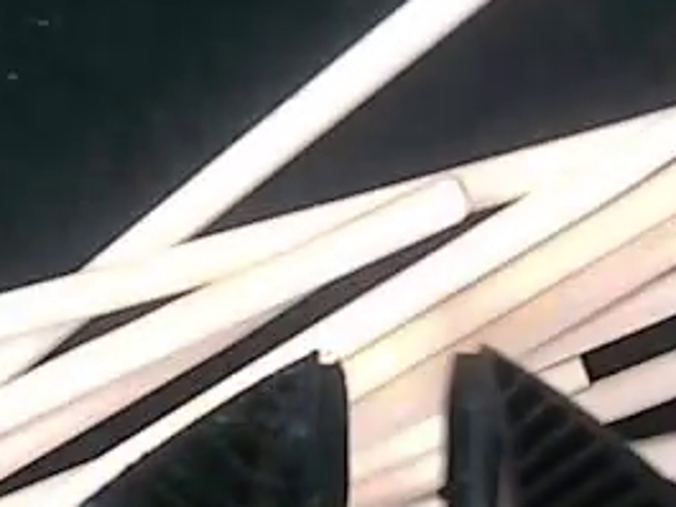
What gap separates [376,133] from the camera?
0.14m

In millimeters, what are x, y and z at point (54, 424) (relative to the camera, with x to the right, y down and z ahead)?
(-37, 23, 159)

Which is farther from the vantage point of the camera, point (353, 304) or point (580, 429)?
point (353, 304)

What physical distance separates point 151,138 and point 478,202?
41 mm

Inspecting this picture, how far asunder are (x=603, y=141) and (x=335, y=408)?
46 millimetres

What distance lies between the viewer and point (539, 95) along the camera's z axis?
0.452 ft

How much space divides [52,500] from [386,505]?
0.05 metres

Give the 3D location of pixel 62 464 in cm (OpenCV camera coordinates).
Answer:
(-3.7, 2.9, 16.2)

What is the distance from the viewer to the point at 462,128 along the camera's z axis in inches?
5.52

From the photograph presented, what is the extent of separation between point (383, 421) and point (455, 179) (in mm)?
35

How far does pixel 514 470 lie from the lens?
0.369ft

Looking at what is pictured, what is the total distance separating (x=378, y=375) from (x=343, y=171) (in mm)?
28

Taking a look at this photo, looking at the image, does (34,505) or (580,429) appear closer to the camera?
(580,429)

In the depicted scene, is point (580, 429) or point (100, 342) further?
point (100, 342)

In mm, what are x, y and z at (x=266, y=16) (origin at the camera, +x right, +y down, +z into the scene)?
(-8, -28, 139)

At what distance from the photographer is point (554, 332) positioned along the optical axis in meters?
0.15

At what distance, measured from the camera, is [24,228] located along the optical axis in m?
0.15

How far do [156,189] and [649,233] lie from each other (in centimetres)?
6.2

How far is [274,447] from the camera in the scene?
0.12 meters

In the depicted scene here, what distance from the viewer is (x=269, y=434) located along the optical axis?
119mm

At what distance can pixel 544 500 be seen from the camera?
10.7cm
